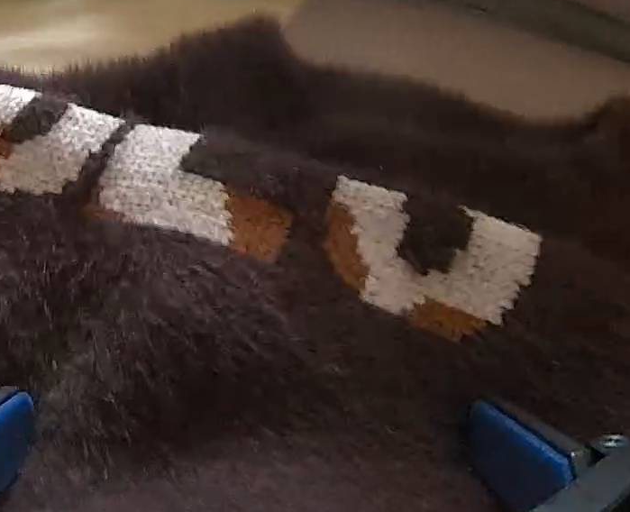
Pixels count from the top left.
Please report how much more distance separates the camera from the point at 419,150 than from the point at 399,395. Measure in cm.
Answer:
5.6
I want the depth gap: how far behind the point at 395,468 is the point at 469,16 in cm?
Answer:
18.3
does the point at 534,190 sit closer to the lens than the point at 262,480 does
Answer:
no
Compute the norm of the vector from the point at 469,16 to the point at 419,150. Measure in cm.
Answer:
14.8
